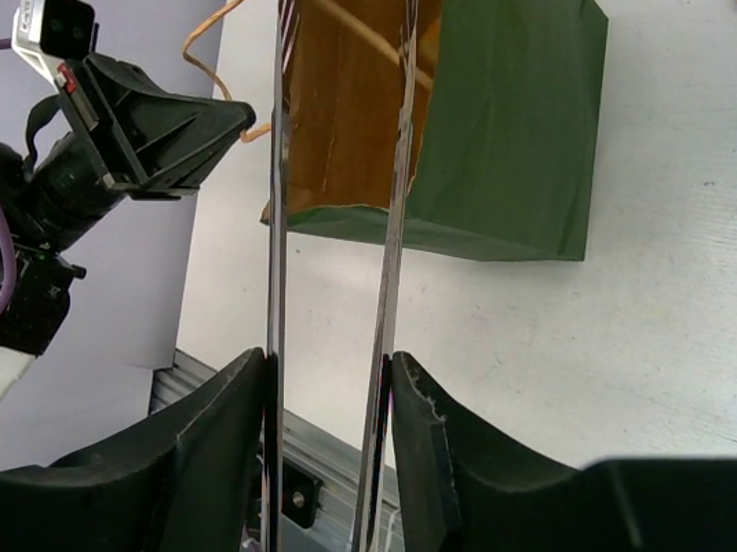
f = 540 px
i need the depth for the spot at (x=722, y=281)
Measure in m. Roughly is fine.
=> 0.41
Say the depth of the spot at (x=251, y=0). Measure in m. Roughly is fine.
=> 0.80
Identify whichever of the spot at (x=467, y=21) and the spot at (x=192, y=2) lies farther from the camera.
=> spot at (x=192, y=2)
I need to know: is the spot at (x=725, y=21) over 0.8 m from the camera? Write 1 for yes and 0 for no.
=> 0
